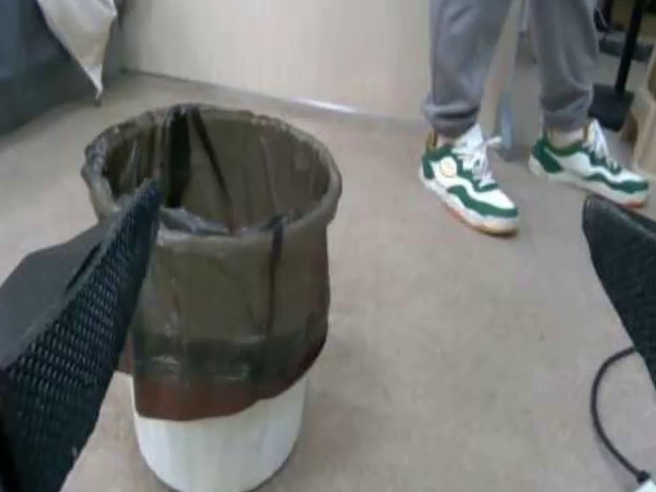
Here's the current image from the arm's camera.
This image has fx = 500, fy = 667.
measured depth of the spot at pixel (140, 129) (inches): 21.9
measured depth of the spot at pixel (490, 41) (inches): 39.1
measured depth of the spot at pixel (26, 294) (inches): 3.3
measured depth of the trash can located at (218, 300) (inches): 16.3
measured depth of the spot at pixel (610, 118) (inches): 65.3
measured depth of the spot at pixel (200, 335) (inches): 16.7
